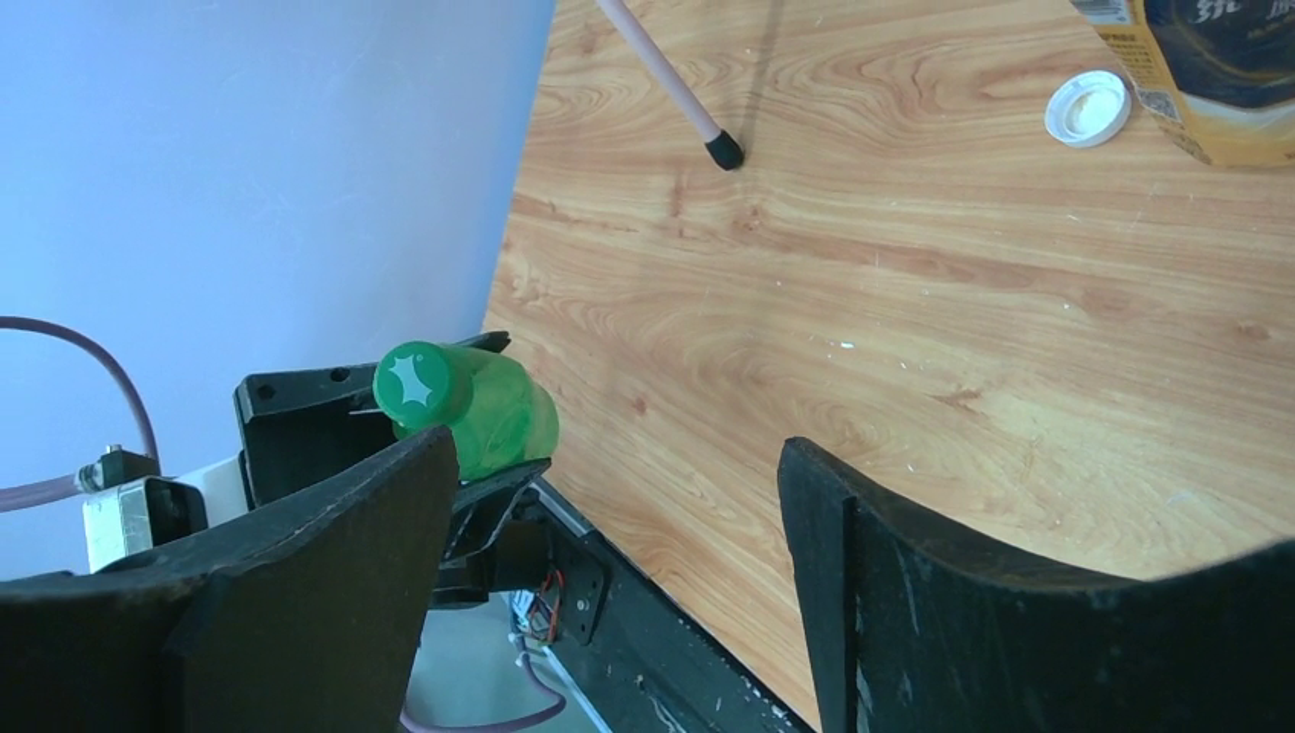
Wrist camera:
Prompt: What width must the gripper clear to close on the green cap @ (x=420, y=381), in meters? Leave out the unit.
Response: 0.032

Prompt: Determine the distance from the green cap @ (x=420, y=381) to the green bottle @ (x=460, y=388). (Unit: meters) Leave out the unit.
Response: 0.014

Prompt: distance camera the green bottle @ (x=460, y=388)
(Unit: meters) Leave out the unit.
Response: 0.230

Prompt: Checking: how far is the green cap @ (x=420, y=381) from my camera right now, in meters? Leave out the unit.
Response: 0.225

